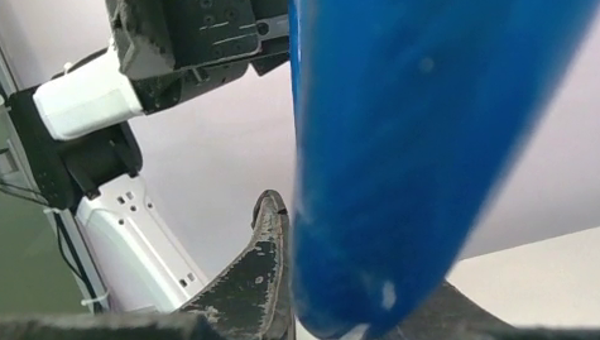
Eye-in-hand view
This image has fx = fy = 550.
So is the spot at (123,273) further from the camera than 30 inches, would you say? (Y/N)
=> N
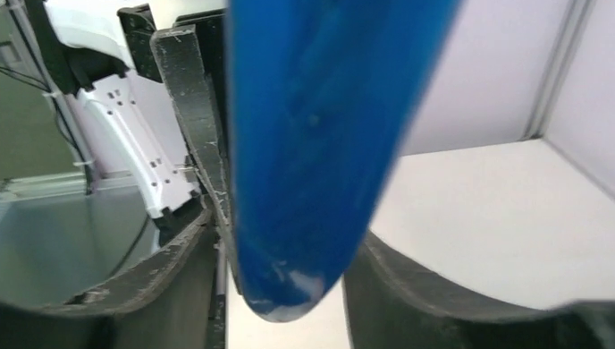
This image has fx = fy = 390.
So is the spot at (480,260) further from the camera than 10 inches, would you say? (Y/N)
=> Y
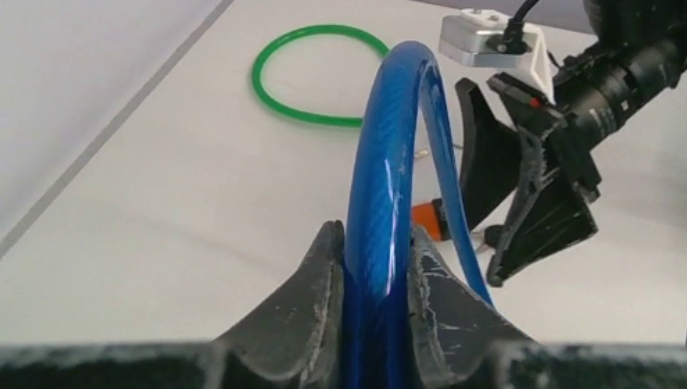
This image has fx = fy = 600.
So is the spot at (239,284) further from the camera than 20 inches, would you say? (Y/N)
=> Y
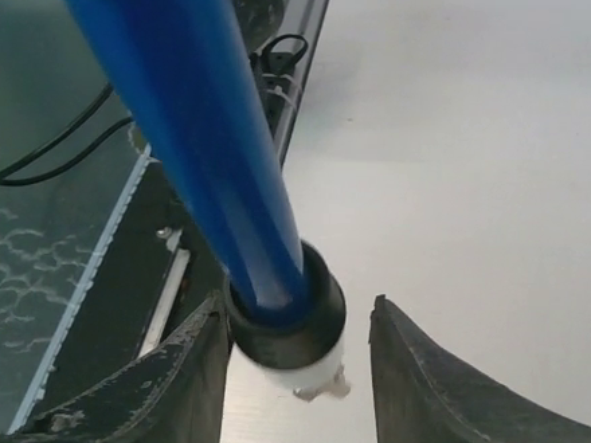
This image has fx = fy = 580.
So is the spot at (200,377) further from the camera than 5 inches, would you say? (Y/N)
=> N
